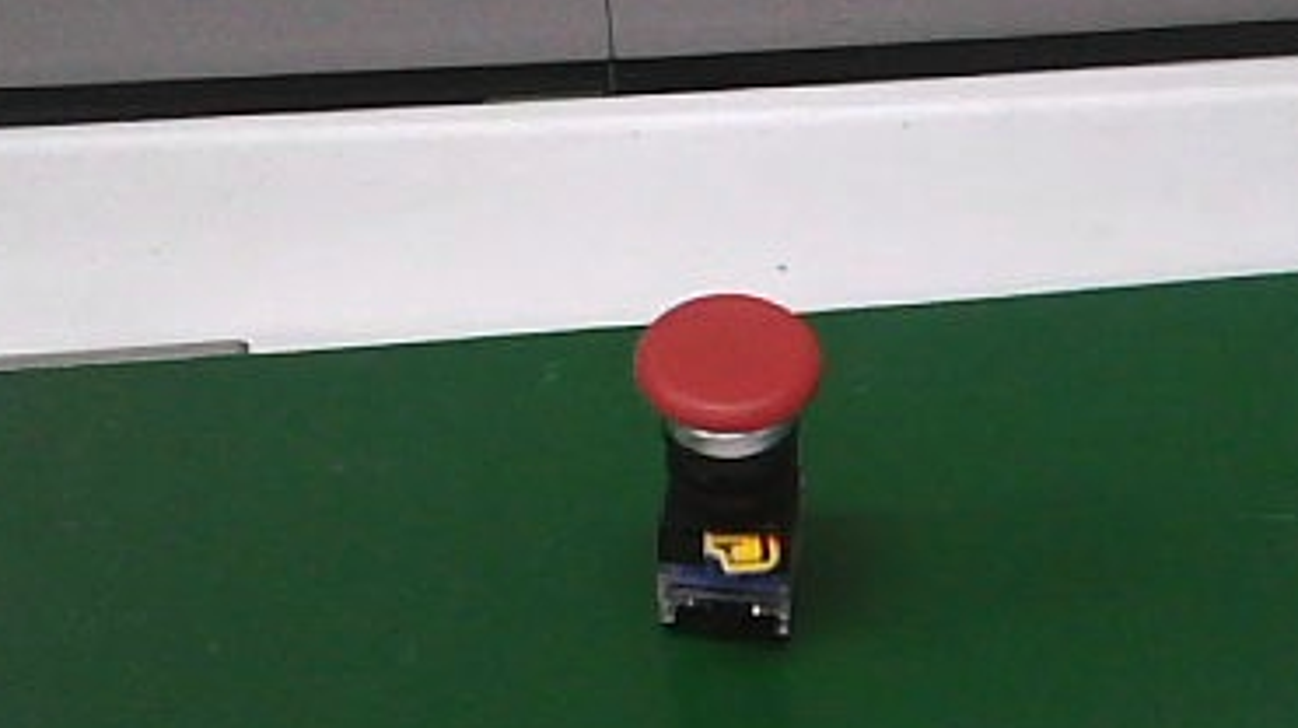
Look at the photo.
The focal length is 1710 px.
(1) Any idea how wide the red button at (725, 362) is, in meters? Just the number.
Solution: 0.036
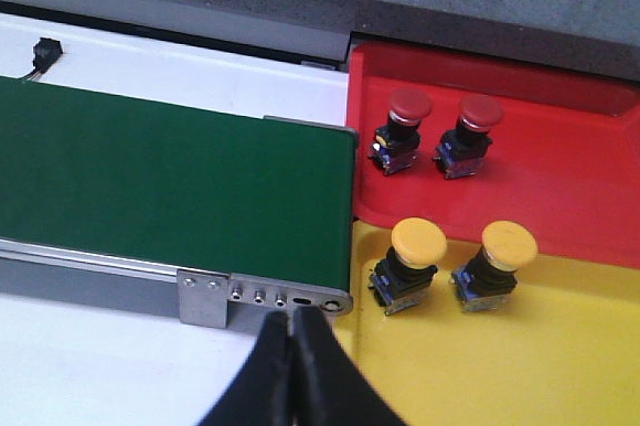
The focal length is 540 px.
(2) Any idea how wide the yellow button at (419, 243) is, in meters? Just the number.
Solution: 0.036
